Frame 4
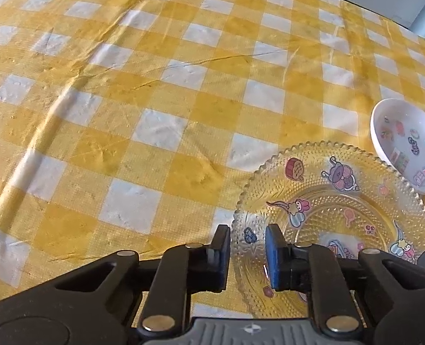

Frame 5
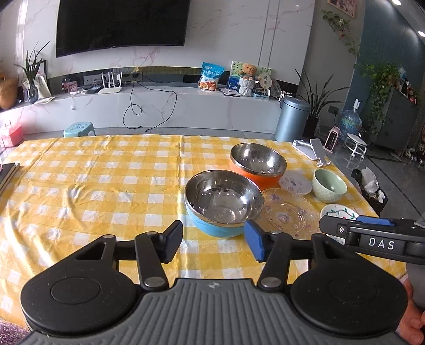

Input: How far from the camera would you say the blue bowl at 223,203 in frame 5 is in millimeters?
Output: 327
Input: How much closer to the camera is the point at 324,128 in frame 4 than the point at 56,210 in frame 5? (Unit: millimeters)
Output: 75
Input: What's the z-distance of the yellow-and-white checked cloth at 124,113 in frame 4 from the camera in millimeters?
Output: 200
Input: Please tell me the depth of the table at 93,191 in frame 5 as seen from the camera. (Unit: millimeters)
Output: 355
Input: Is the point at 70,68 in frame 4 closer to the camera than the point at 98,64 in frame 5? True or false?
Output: true
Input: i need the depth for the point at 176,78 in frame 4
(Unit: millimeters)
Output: 222
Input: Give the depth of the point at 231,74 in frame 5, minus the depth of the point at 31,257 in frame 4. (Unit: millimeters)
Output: 1431
